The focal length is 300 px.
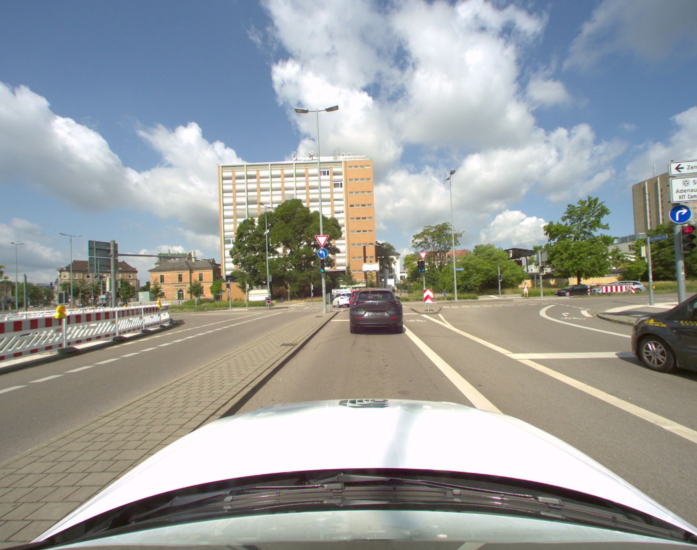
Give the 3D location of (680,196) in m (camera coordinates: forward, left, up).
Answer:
(9.27, -10.55, 2.47)

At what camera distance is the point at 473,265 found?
4533cm

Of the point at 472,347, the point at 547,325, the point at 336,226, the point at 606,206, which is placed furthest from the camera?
the point at 336,226

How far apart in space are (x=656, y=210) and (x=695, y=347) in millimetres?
8004

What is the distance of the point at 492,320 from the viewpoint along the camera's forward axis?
13.0 metres

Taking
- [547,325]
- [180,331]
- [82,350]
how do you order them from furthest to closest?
1. [180,331]
2. [547,325]
3. [82,350]

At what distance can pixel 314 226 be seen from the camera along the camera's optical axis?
57101 mm

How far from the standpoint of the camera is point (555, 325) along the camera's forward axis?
433 inches

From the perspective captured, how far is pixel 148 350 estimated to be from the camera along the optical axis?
29.2 feet

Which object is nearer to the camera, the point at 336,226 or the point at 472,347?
the point at 472,347

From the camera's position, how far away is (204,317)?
22978 millimetres

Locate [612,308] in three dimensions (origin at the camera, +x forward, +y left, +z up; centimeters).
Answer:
(1488, -1354, -170)

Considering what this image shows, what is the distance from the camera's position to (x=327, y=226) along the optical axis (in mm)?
60872

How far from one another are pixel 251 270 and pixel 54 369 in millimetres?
51780

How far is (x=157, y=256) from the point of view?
2746cm

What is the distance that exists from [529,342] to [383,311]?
411 cm

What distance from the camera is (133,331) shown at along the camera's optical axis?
1223 centimetres

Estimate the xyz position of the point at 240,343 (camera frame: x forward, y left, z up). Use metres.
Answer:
(9.00, 3.19, -2.01)

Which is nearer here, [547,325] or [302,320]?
[547,325]

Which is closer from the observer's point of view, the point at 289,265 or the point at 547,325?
the point at 547,325

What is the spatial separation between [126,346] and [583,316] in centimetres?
1826

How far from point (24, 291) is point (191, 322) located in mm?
59210

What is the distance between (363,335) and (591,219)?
54539 millimetres
